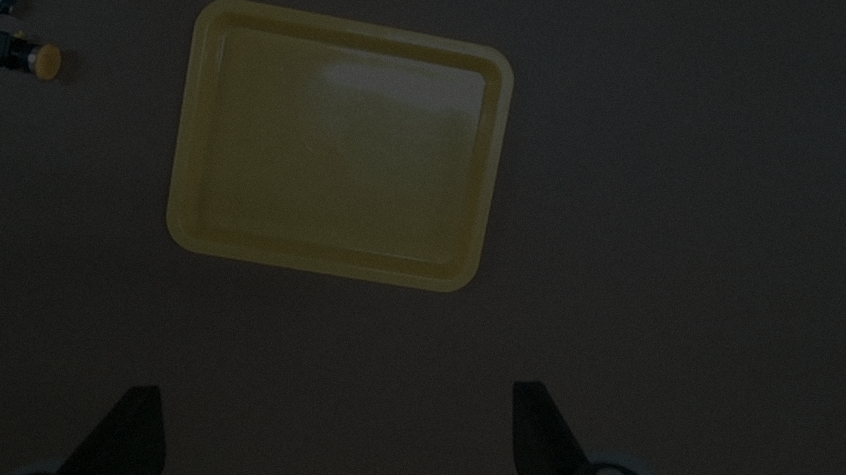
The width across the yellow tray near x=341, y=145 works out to 0.33 metres.
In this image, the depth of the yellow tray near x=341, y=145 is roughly 0.64 metres.
